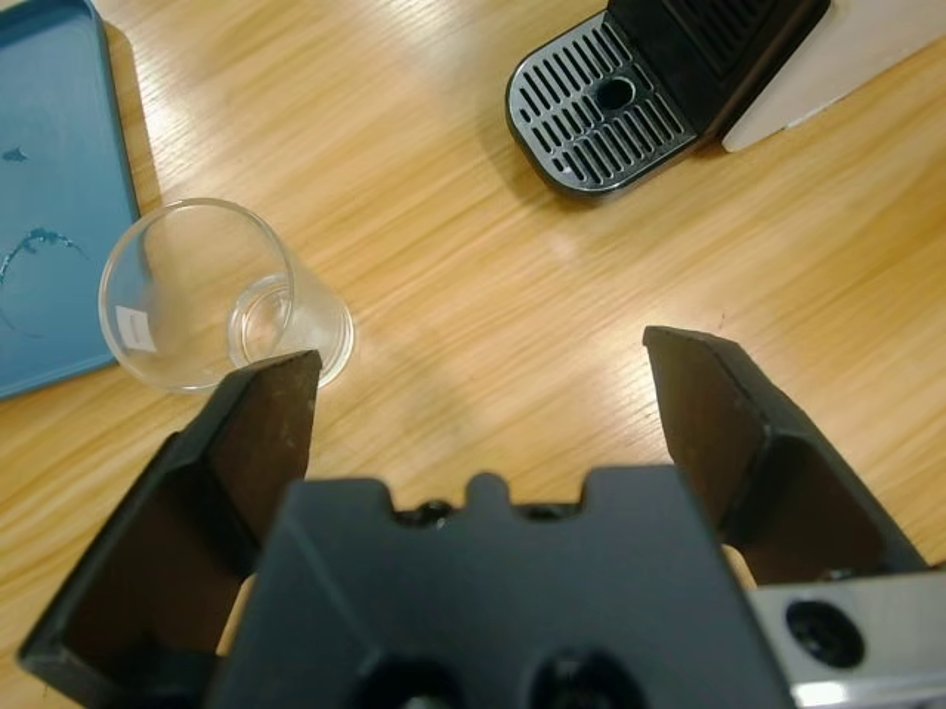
Is the width of the drip tray seen at (x=593, y=117) shorter than 160mm?
Yes.
I'm trying to figure out the layout here. Is the drip tray seen at (x=593, y=117) on the left or the right of the blue tray seen at (x=67, y=192) in the photo?
Right.
